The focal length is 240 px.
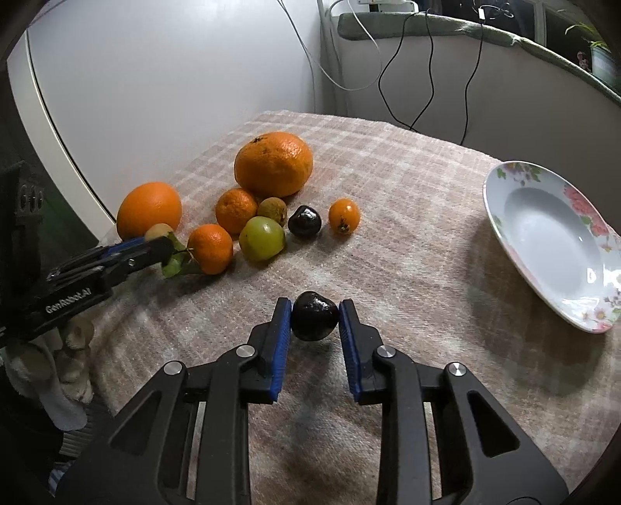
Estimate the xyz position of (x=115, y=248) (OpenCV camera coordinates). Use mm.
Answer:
(-162, 2, 146)

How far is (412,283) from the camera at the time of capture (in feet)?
0.471

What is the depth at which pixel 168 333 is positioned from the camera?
0.142 m

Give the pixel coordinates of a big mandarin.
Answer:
(274, 162)

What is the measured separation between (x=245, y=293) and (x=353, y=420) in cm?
10.6

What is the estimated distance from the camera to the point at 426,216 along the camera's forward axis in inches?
6.97

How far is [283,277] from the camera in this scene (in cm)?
16.1

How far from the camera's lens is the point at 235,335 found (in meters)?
0.137

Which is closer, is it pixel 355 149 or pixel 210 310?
pixel 210 310

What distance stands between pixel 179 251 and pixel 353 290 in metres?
0.124

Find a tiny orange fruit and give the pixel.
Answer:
(343,215)

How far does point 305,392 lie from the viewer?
0.360ft

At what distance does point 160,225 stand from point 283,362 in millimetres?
151

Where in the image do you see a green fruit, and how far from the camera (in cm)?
(261, 238), 15.8 cm

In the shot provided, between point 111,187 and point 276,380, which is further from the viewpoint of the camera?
point 111,187

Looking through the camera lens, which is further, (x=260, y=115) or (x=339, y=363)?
(x=260, y=115)

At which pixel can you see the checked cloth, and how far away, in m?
(406, 272), 0.149 m

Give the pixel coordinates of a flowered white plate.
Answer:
(543, 234)

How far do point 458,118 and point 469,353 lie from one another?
0.523 meters

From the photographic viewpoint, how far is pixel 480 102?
1.140 ft

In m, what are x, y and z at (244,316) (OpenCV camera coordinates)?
(-0.044, 0.045, 0.145)

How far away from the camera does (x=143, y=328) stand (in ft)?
0.479

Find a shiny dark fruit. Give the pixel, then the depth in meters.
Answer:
(314, 320), 0.111 meters
